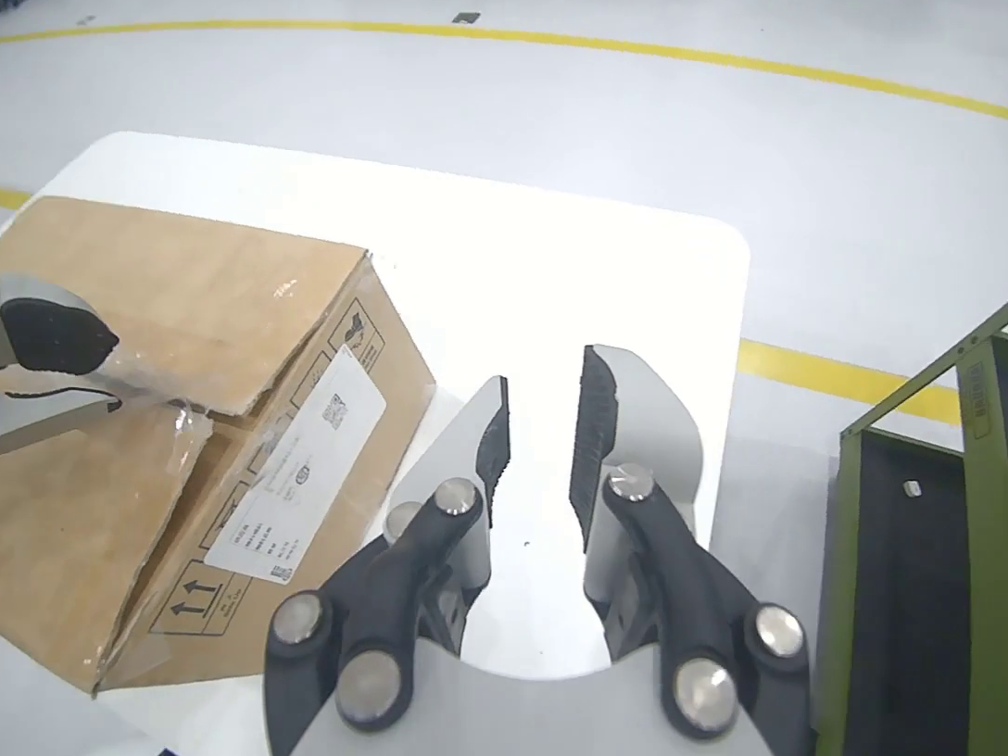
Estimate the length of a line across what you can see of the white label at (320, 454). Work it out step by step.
Real size ≈ 12.8 cm
Opposite edges: (242, 574), (371, 378)
Apparent size = √((371 - 242)² + (574 - 378)²) = 235 px
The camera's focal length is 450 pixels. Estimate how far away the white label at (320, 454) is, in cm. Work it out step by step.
Distance = focal length × real size / apparent size = 450 × 12.8 / 235 = 24.5 cm
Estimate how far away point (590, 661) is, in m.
0.29
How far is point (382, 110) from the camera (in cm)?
169.7
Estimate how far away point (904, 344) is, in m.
1.09
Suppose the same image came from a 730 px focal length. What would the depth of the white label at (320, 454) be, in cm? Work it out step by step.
Distance = focal length × real size / apparent size = 730 × 12.8 / 235 = 39.8 cm
